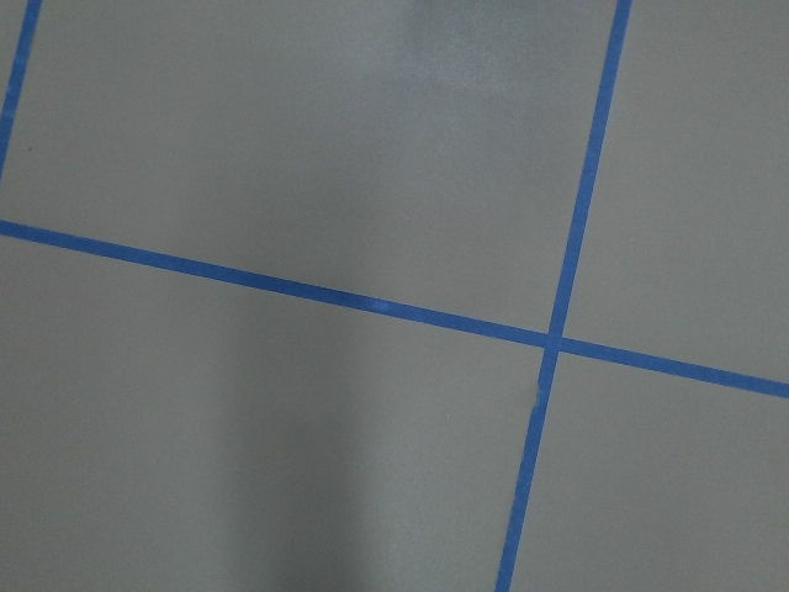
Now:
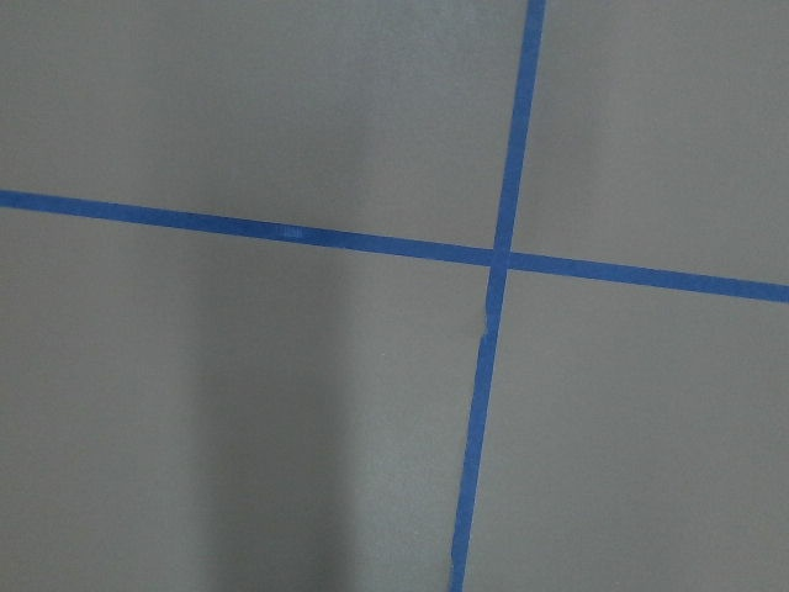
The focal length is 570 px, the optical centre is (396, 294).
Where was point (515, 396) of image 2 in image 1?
[558, 462]
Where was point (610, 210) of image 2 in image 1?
[648, 309]
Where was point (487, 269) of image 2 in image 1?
[541, 350]
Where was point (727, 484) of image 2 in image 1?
[737, 555]
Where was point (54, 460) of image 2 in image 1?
[148, 487]
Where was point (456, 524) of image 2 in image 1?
[498, 574]
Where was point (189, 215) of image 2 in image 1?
[293, 283]
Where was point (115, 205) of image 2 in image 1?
[231, 269]
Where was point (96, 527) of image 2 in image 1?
[177, 551]
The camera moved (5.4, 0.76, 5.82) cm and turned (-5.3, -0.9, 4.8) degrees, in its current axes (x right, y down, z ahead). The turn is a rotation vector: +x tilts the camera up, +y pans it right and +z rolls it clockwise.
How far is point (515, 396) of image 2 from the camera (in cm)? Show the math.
Match in image 1: (558, 462)
Lens distortion: small
Without the rotation = (558, 462) rotated by (5.3, 0.9, -4.8) degrees = (575, 393)
Shift in x = 575 - 515 = 60 px
Pixels from centre = 575 - 396 = 179 px
Depth = (focal length × move right - pixels from centre × move ahead) / shift = (570 × 5.4 - 179 × 5.82) / 60 = (3078 - 1041.78) / 60 = 2036.22 / 60 = 33.9 cm
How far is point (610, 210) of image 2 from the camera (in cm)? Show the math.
Match in image 1: (648, 309)
Lens distortion: small
Without the rotation = (648, 309) rotated by (5.3, 0.9, -4.8) degrees = (658, 234)
Shift in x = 658 - 610 = 48 px
Pixels from centre = 658 - 396 = 262 px
Depth = (focal length × move right - pixels from centre × move ahead) / shift = (570 × 5.4 - 262 × 5.82) / 48 = (3078 - 1524.84) / 48 = 1553.16 / 48 = 32.4 cm
